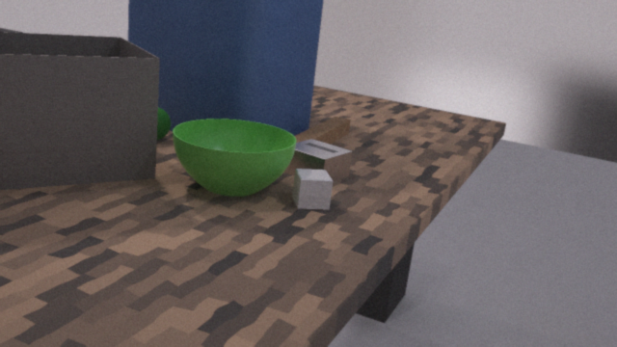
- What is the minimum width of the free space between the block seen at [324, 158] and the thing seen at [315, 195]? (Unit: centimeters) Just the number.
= 4.9
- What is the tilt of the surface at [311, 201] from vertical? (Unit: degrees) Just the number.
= 0
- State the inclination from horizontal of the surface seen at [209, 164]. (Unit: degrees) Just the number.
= 75
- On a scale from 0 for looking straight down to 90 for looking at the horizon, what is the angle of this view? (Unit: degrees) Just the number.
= 72
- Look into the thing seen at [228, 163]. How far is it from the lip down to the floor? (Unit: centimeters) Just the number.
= 5.8
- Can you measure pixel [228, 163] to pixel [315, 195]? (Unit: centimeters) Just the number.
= 10.8
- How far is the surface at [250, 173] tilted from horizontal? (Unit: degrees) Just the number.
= 67
